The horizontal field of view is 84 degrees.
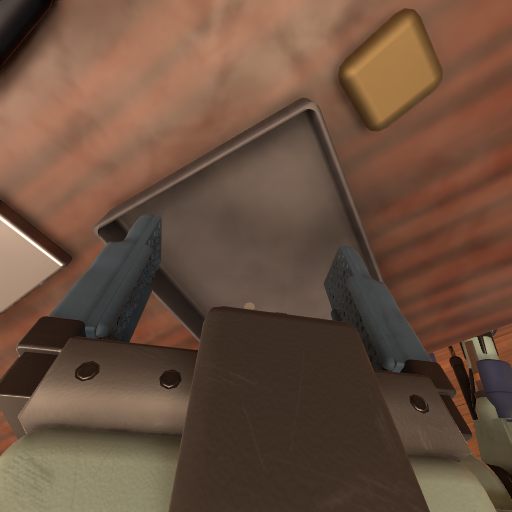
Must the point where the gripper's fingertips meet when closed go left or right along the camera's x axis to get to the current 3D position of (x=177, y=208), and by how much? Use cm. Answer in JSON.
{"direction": "left", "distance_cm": 4.6}

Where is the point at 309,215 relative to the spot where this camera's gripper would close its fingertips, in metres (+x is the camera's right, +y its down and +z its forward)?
(0.038, -0.024, 0.026)

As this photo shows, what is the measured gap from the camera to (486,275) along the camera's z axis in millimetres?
216

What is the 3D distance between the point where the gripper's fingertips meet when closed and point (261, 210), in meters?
0.037

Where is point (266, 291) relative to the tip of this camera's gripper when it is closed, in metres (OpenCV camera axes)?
(0.012, 0.029, 0.061)

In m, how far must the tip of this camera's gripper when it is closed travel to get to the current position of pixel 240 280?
0.059

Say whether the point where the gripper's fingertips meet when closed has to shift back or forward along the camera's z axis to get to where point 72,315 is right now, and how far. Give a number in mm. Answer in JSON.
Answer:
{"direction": "back", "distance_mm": 74}

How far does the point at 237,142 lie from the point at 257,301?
125mm

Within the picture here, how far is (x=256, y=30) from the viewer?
0.134 m

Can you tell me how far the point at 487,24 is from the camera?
5.27 inches

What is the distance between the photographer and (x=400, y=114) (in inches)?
5.61

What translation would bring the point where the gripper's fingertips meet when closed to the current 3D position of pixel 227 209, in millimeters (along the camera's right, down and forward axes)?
(-14, -28, 23)

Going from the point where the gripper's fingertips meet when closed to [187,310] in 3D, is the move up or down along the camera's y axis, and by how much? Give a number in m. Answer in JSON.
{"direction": "down", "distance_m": 0.043}

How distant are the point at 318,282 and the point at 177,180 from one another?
125mm

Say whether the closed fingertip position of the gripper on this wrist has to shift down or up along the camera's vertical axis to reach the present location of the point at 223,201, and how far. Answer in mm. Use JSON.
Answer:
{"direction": "up", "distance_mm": 32}

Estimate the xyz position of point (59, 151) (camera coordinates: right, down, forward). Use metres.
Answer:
(-0.113, -0.060, 0.164)

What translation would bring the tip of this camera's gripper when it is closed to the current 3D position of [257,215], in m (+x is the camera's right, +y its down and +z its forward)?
(0.005, -0.024, 0.025)

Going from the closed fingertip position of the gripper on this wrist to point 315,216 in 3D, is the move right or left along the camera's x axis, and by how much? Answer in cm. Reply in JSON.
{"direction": "right", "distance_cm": 4.2}

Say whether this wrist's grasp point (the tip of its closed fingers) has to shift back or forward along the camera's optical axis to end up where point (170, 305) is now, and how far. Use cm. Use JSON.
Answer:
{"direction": "forward", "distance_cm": 4.1}

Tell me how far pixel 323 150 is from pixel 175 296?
0.141 metres
